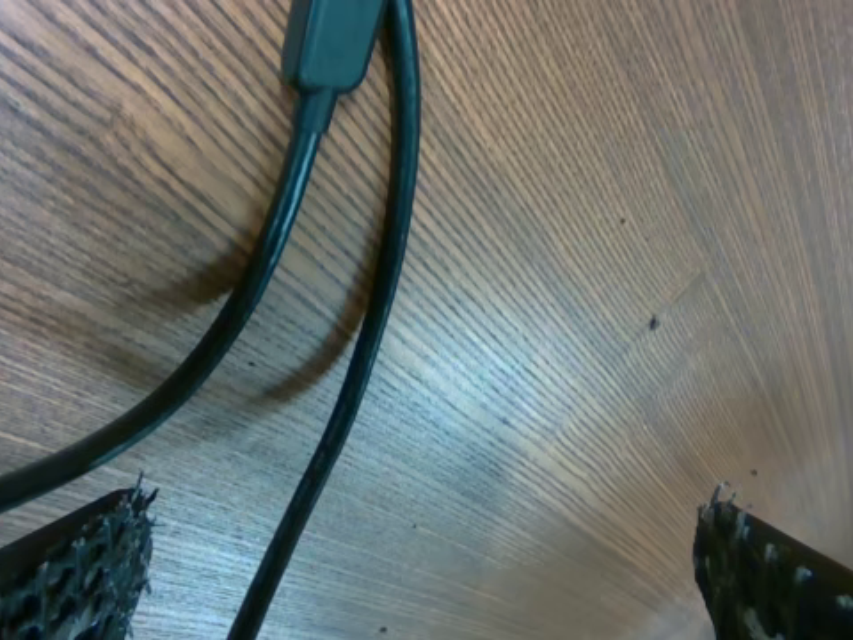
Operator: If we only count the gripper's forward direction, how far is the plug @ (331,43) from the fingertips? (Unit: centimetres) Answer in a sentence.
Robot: The forward offset of the plug @ (331,43) from the gripper's fingertips along the gripper's axis is 4.7cm.
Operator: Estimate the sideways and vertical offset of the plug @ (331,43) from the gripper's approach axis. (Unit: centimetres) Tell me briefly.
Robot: It's 1.8cm to the left and 7.2cm up.
